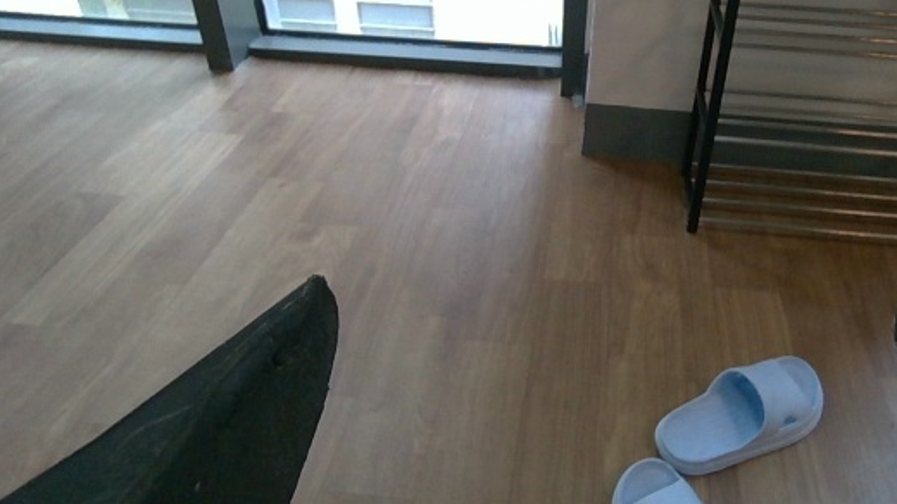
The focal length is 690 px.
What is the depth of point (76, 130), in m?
1.319
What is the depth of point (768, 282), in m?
0.967
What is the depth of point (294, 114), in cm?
138.1
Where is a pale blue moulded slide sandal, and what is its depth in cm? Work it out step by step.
Pixel: (761, 406)
Opposite edges: (655, 443), (820, 385)
Span in the image = √((820 - 655)² + (443 - 385)²) = 175 px
Physical span ≈ 20.1 cm
Depth = focal length × physical span / span in the image = 690 × 20.1 / 175 = 79.3 cm
